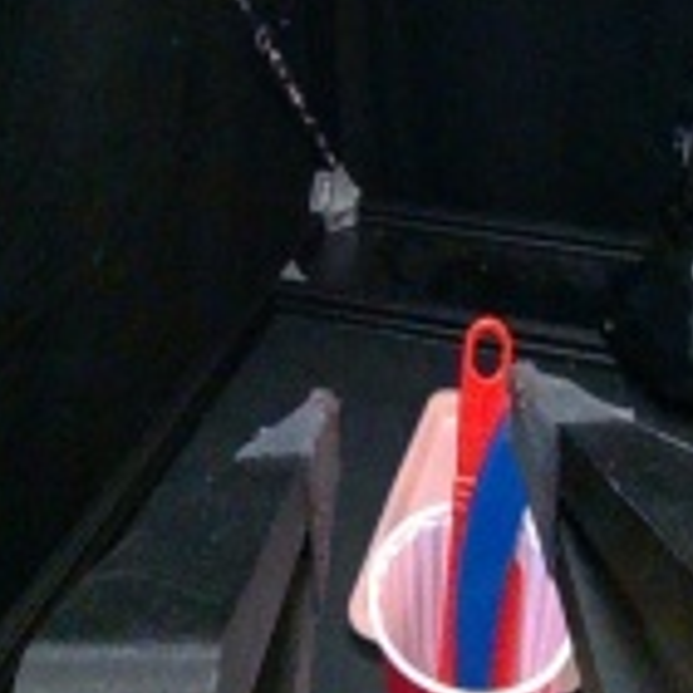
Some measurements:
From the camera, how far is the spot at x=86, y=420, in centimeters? It's roughly 59.3 centimeters from the lens.
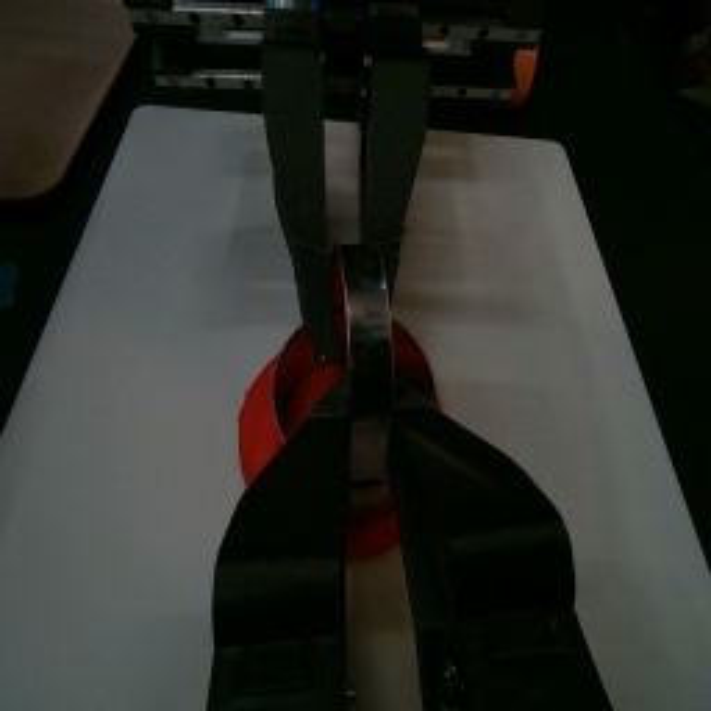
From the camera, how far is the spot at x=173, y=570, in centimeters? It's roughly 14.2 centimeters from the lens.
